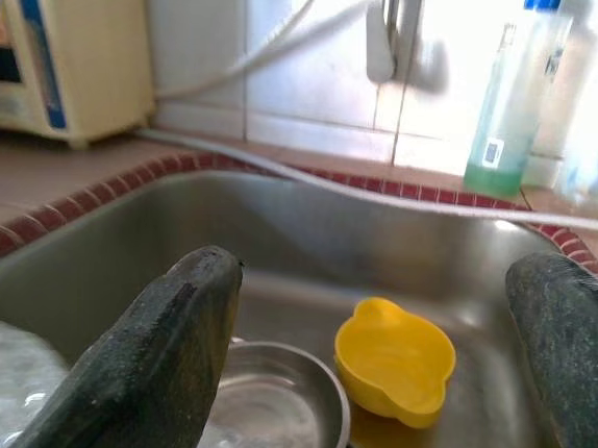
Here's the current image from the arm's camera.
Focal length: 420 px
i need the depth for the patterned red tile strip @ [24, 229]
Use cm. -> about 29.8cm
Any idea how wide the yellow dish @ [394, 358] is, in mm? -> about 106mm
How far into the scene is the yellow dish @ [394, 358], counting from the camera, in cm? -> about 40.8cm
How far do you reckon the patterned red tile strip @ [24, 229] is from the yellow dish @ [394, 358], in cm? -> about 32.6cm
